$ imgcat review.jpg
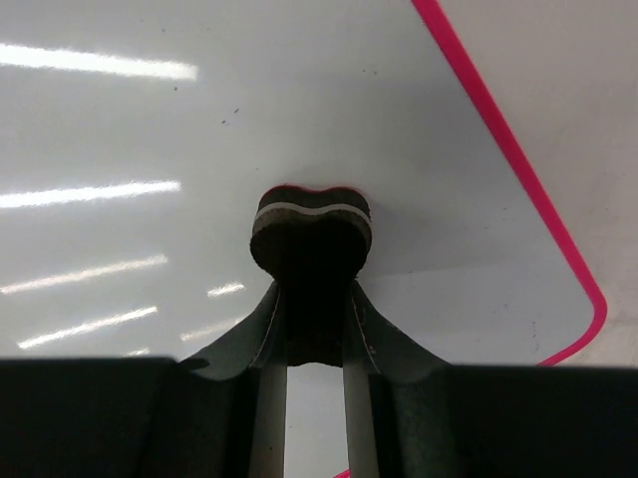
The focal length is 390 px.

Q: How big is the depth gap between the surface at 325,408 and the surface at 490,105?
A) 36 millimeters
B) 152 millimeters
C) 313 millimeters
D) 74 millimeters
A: D)
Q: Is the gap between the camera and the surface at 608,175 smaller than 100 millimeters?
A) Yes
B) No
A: B)
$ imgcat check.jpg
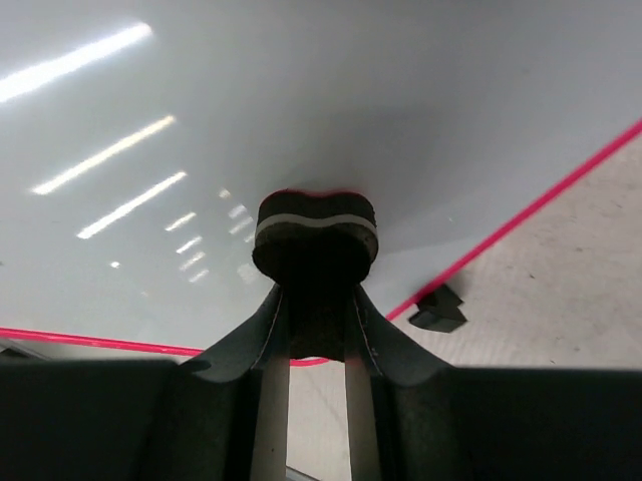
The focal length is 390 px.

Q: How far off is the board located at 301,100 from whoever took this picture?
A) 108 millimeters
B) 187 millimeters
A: A)
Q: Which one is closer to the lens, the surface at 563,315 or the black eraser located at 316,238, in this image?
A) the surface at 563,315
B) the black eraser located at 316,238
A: B)
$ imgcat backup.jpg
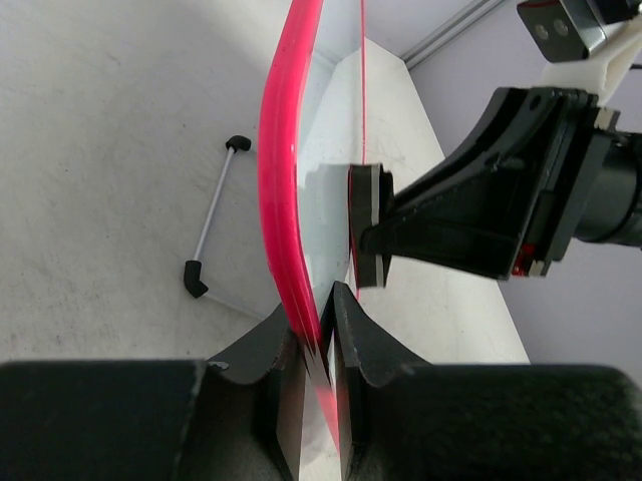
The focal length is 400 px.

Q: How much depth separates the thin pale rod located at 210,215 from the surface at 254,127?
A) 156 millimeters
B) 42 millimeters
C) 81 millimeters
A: C)
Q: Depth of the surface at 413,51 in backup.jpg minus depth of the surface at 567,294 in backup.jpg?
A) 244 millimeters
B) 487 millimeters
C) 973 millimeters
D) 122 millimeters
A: D)
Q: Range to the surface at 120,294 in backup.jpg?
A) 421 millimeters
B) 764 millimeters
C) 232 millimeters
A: C)
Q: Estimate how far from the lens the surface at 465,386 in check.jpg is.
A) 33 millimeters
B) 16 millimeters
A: A)
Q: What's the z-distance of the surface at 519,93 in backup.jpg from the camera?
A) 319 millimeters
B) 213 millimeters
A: B)
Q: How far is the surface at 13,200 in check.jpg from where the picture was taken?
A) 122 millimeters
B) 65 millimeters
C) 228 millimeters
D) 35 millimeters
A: A)
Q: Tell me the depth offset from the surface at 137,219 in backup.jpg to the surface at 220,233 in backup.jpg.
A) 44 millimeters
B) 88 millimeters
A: A)
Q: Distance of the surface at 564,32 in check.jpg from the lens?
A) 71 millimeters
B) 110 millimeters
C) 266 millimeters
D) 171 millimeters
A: B)
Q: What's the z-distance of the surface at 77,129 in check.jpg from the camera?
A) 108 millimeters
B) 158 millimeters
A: A)
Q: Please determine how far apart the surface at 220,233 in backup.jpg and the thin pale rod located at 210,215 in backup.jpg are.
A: 15 millimeters
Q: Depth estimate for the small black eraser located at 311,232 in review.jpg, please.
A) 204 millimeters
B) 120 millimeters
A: B)
